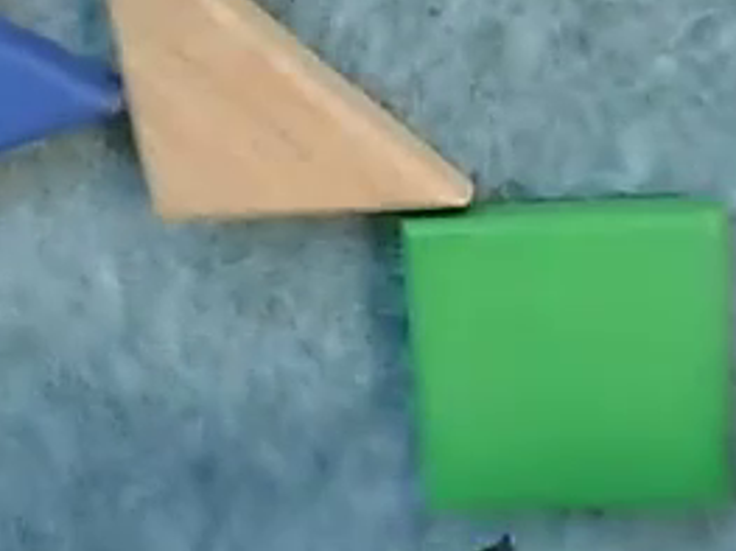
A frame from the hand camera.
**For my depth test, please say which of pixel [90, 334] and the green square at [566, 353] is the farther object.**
Pixel [90, 334]

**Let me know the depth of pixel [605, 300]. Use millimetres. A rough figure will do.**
135 millimeters

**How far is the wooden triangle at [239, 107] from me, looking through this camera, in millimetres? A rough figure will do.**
138 millimeters

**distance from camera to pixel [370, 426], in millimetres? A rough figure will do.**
157 millimeters

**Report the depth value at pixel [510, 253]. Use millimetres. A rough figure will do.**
136 millimeters

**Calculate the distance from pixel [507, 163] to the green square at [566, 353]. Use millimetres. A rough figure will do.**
23 millimeters

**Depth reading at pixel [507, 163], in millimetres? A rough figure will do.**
143 millimeters

